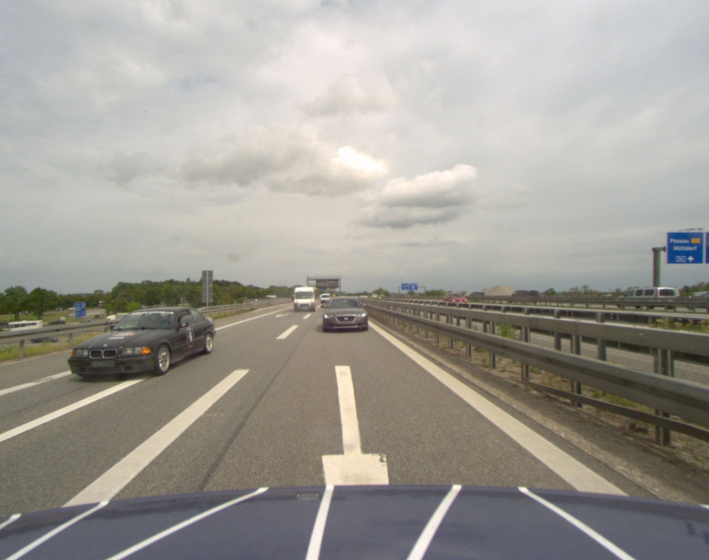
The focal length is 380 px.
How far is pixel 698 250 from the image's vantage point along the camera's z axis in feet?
164

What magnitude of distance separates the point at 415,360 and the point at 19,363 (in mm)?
10779

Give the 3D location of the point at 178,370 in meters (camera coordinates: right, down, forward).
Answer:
(-4.18, 2.12, 8.44)

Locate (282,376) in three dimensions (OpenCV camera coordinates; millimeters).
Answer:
(-1525, 2005, 7578)

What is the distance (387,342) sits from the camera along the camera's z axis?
42.2 feet

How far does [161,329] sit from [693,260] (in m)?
61.9

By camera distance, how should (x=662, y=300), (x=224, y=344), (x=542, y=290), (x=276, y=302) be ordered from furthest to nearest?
(x=276, y=302), (x=542, y=290), (x=662, y=300), (x=224, y=344)

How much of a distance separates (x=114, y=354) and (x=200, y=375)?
5.85 ft

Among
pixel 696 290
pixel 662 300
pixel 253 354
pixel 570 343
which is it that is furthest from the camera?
pixel 696 290

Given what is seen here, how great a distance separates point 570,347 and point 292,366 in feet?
18.6

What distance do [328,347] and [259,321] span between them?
539 inches

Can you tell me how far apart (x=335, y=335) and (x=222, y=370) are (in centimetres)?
731

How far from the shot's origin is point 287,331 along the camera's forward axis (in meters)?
17.0

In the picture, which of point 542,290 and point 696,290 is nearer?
point 696,290

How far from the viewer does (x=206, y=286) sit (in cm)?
2872

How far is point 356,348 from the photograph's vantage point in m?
11.4

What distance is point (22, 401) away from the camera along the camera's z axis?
5.96 metres

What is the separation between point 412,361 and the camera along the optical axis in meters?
9.34

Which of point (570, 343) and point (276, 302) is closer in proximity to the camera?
point (570, 343)

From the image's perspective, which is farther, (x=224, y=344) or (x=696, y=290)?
(x=696, y=290)

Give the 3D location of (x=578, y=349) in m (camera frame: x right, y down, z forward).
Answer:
(2.80, 0.89, 4.92)

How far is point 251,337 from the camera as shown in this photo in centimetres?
1470

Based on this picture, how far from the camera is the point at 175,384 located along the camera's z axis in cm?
702
